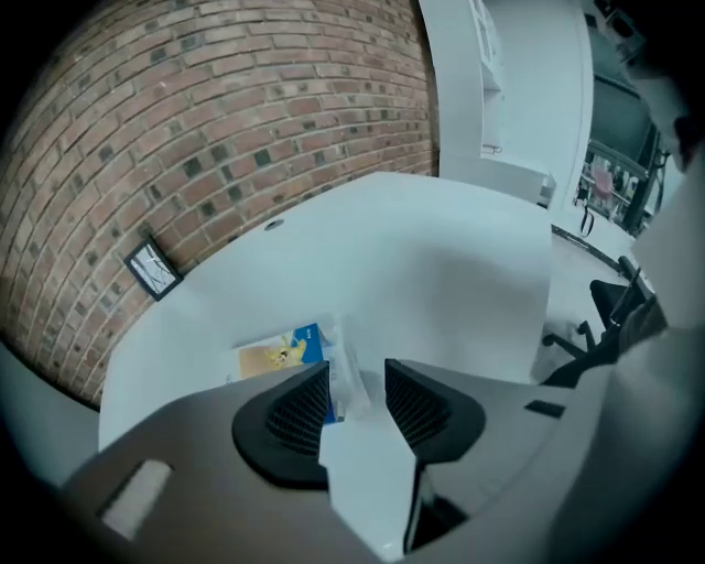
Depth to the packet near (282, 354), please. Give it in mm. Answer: The camera is 140mm from the packet near (282, 354).
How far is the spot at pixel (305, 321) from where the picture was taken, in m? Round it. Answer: Roughly 0.18m from the viewpoint.
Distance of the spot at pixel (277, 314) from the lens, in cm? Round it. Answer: It's about 20cm away.
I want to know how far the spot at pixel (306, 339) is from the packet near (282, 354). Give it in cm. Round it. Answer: That's roughly 3cm.
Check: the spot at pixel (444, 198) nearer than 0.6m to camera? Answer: Yes.
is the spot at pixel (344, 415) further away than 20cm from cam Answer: No.
